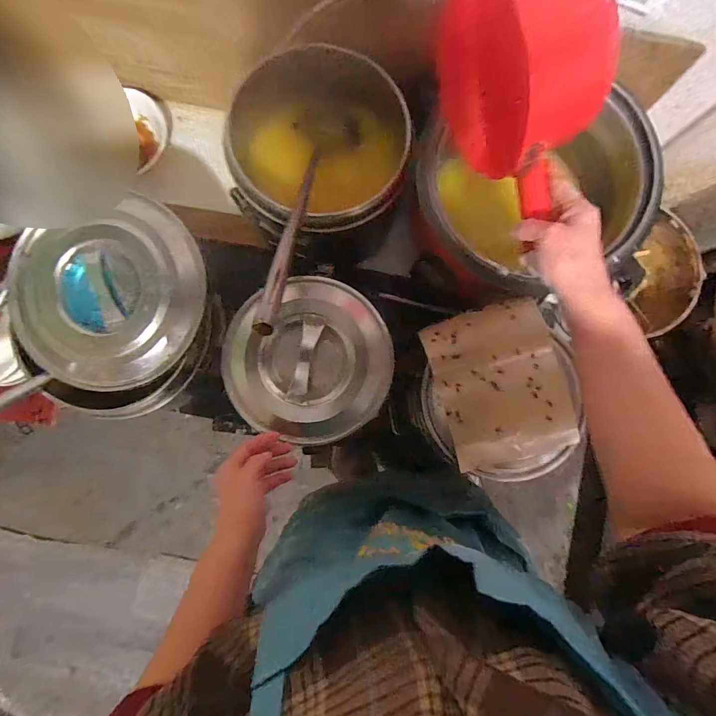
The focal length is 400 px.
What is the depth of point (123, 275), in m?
0.510
